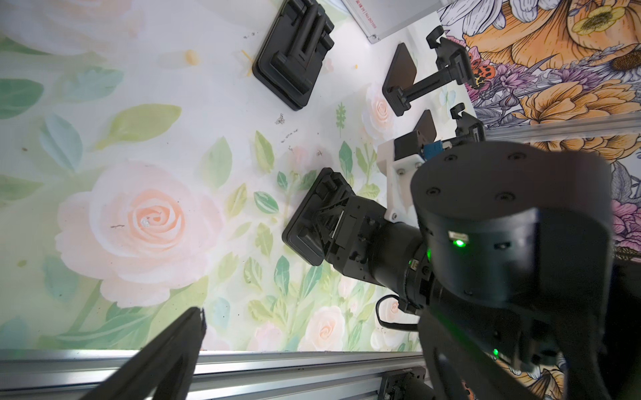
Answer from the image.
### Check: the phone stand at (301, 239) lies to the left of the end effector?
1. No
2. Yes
2

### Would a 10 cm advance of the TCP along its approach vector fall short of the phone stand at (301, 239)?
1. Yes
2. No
1

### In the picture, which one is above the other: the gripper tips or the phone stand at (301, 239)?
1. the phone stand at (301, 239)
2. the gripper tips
1

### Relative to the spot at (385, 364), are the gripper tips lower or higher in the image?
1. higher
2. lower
1

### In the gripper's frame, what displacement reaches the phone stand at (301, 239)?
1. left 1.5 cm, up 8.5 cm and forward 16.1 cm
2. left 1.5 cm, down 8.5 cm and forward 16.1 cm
2

